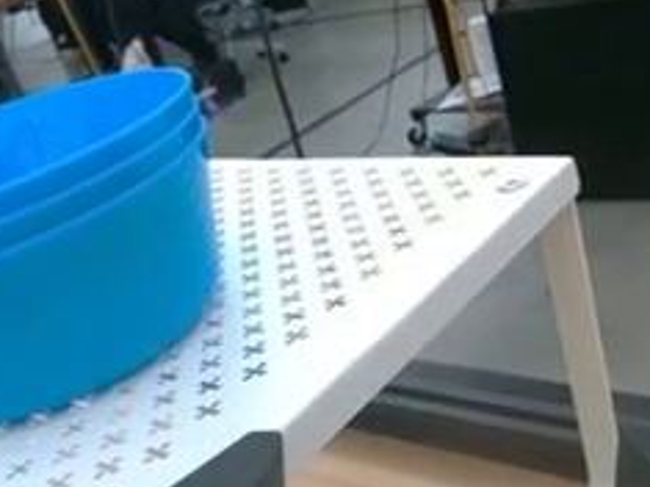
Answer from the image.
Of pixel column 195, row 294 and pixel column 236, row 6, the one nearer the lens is pixel column 195, row 294.
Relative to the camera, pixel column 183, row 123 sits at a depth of 0.23 m.
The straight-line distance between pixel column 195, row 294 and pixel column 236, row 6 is 5.47 m.
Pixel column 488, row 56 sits 3.59 m from the camera.
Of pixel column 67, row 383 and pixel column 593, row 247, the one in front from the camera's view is pixel column 67, row 383.
